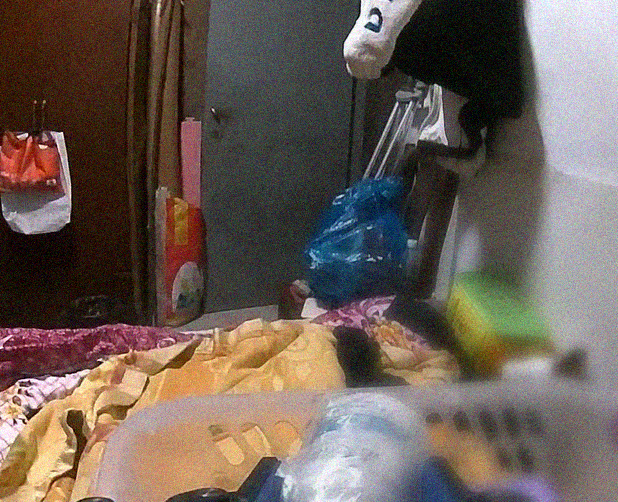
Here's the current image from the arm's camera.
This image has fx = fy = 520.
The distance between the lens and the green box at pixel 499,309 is 1.14 m.
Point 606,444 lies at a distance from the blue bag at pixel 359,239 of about 1.30 m.
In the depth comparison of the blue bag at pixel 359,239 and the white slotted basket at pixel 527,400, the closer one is the white slotted basket.
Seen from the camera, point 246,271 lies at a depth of 2.67 m.
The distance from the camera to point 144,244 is 2.38 m.
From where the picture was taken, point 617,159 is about 0.91 m away.
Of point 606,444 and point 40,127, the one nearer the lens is point 606,444.
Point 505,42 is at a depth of 1.18 m.
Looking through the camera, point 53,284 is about 2.18 m away.
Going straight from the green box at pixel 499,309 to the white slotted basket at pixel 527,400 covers 0.92 m.
